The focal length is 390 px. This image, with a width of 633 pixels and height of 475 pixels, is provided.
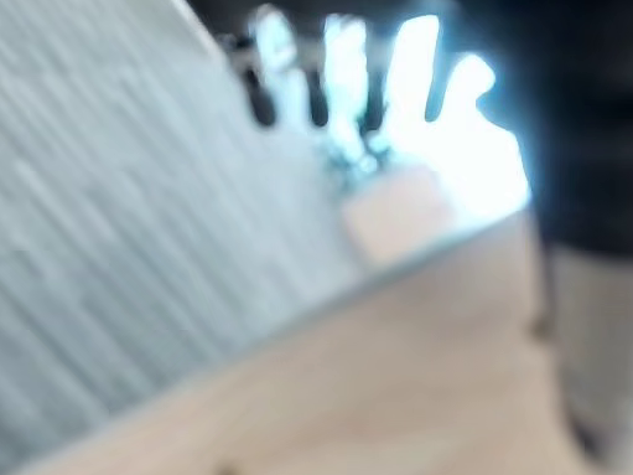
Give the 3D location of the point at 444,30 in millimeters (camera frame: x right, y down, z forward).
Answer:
(27, -43, 80)

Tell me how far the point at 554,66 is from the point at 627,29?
17 millimetres

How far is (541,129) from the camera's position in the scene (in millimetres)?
108

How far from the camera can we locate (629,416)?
171 mm

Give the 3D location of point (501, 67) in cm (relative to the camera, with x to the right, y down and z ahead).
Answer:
(3.8, -3.4, 7.7)

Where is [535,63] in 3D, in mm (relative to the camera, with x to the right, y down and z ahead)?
(42, -33, 71)

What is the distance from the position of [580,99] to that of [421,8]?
0.181ft

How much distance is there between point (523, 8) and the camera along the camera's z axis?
6.5 centimetres

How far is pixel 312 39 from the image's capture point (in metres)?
0.114

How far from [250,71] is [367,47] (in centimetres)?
6.7

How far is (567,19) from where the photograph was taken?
0.062 metres

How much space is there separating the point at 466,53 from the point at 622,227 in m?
0.079

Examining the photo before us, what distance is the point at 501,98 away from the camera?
0.109 metres

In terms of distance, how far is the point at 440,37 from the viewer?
0.097m

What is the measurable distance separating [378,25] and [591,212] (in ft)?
0.296

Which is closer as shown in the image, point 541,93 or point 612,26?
point 612,26

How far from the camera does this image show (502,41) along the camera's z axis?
0.070m

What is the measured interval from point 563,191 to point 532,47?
68mm

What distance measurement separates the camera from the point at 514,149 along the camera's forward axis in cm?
12.9
